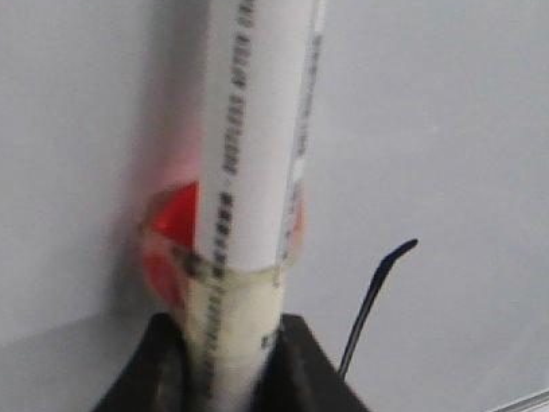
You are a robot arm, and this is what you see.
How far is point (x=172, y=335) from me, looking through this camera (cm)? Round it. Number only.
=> 10
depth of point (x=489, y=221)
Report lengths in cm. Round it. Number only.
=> 19
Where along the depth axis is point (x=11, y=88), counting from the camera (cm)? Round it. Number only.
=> 9
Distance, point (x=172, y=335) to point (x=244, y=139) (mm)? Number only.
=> 37
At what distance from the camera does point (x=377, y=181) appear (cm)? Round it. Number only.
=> 15
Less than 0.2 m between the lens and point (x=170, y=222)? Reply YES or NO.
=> YES
